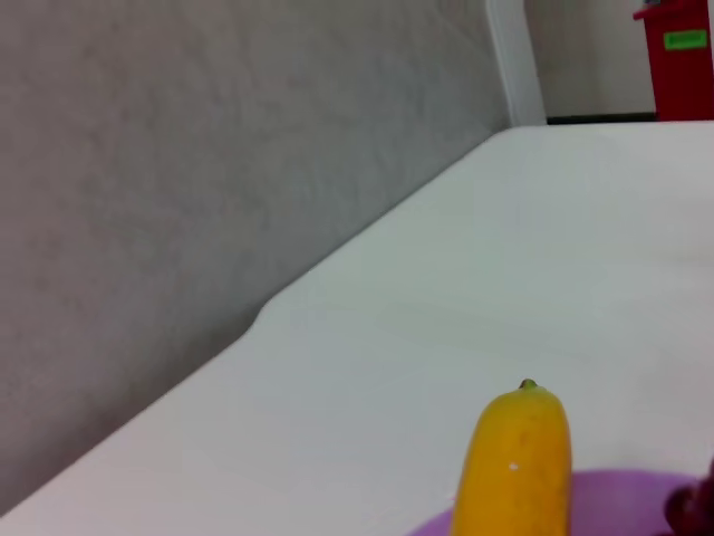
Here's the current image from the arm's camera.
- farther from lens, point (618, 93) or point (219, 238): point (618, 93)
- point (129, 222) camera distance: 664 mm
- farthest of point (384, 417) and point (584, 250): point (584, 250)
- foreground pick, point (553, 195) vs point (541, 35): point (553, 195)
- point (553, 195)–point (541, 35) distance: 1132 mm
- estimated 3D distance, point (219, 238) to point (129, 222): 102 mm
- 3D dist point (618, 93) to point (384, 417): 1464 mm
